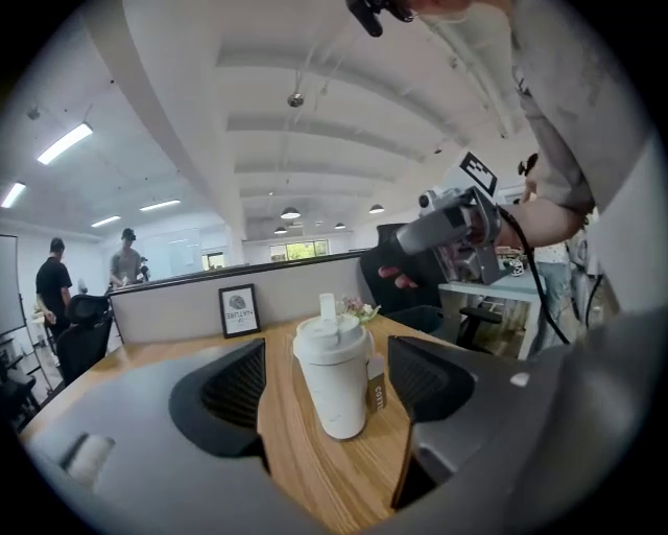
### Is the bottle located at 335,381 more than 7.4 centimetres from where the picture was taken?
yes

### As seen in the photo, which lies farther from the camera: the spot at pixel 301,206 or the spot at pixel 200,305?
the spot at pixel 301,206

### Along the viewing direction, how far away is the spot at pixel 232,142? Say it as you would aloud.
two hundred sixty-one centimetres

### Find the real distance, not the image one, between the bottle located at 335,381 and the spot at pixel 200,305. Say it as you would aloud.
sixty-eight centimetres

